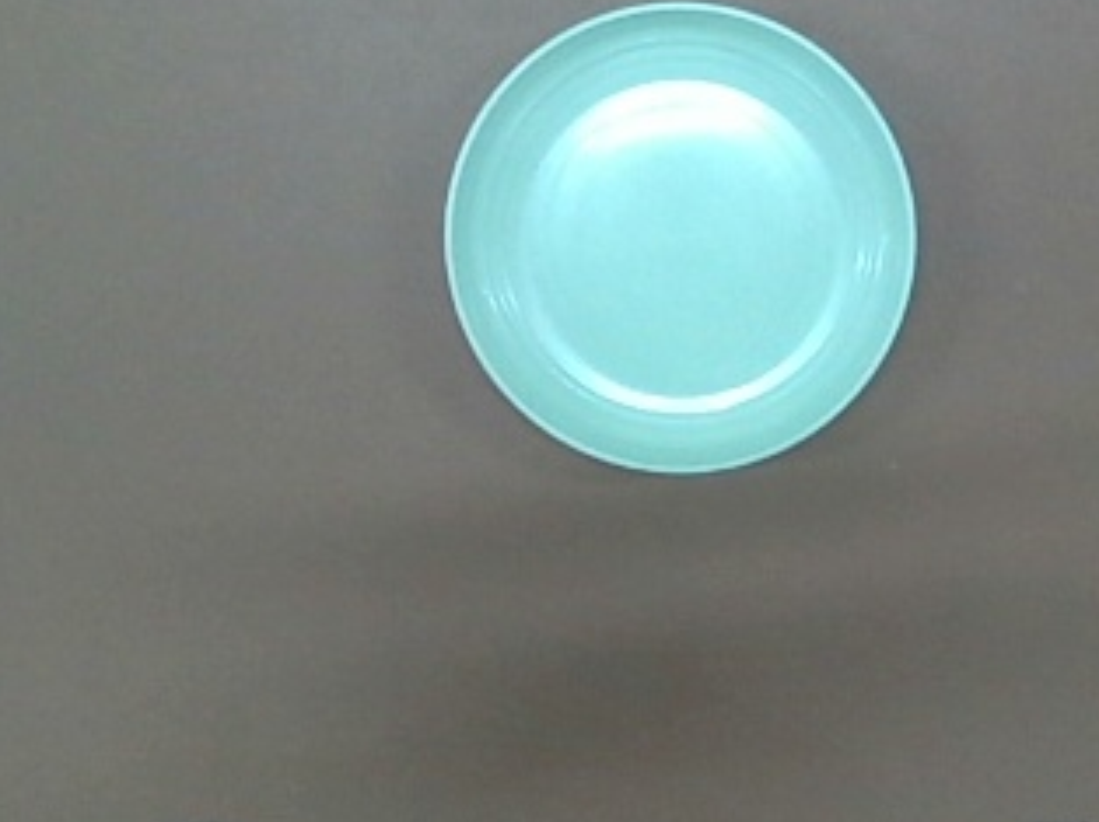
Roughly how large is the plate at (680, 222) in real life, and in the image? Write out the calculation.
Physical span ≈ 19.7 cm
Edges: (446, 237), (915, 237)
Apparent span = 915 - 446 = 469 px
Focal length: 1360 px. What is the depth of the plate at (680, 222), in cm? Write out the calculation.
Distance from the camera = focal length · physical span / apparent span = 1360 · 19.7 / 469 = 57.1 cm
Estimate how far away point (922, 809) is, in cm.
63.1
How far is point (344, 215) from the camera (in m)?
0.588
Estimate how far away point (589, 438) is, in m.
0.583
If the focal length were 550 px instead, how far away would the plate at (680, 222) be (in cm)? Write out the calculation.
Distance from the camera = focal length · physical span / apparent span = 550 · 19.7 / 469 = 23.1 cm
